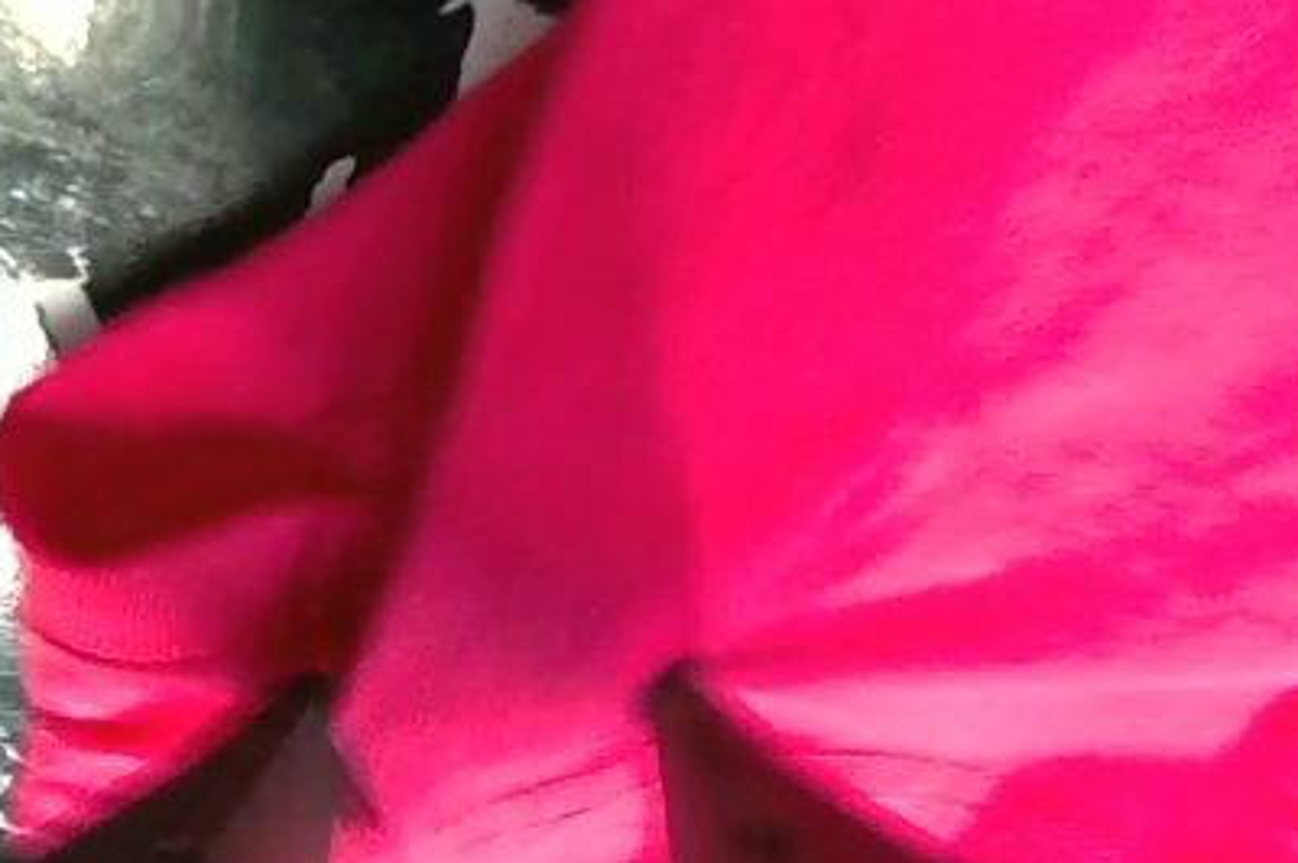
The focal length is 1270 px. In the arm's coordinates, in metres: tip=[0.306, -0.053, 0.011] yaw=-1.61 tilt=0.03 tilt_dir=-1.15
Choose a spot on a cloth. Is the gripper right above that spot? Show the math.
Cloth: pixel (978, 319)
Where the gripper would land: (501, 691)
Gap right in the image ≈ 0.037 m
Gap up in the image ≈ 0.060 m
Image right, in the arm's axes = (cos(yaw), sin(yaw)) = (cos(-1.61), sin(-1.61)) = (-0.039, -0.999)
Image up, in the arm's axes = (-sin(yaw), cos(yaw)) = (0.999, -0.039)
Move = gap right · image right + gap up · image up = 0.037 · (-0.039, -0.999) + 0.060 · (0.999, -0.039) = (0.058, -0.039) m
Goal = tip + move = (0.306, -0.053) + (0.058, -0.039) = (0.364, -0.092) m
Distance to move = √(0.058² + (-0.039)²) = 0.070 m
Lined up (within 0.02 m)? 0.070 ≥ 0.02, so no
